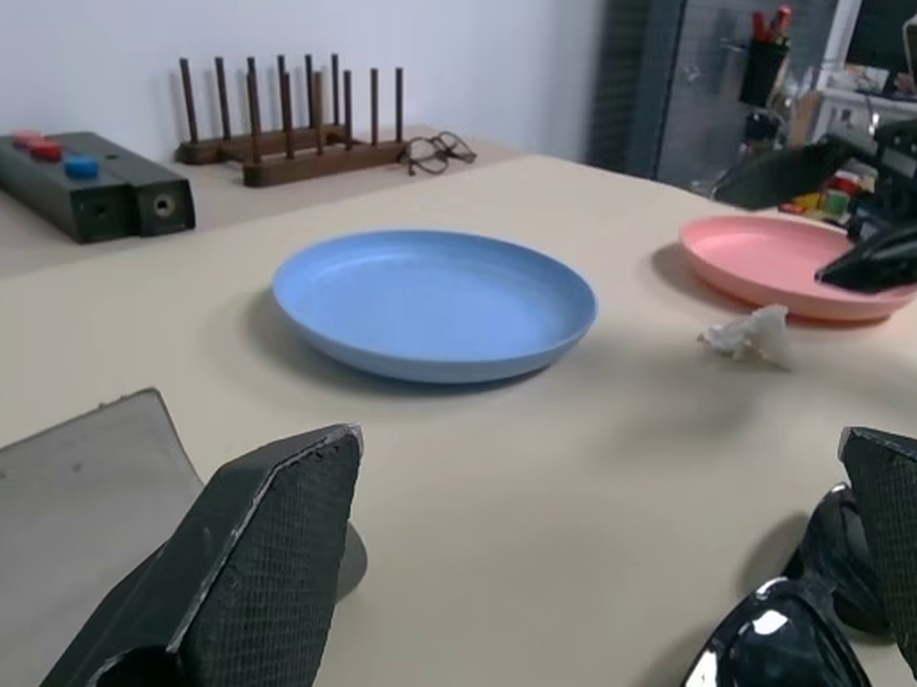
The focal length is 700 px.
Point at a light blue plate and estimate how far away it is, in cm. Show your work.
Pixel: (408, 305)
Opposite edges: (282, 307), (595, 307)
Apparent size = 595 − 282 = 313 px
Actual size ≈ 18.3 cm
Distance = focal length × actual size / apparent size = 700 × 18.3 / 313 = 40.9 cm
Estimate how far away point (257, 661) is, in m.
0.068
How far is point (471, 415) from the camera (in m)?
0.343
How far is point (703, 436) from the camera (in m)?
0.352
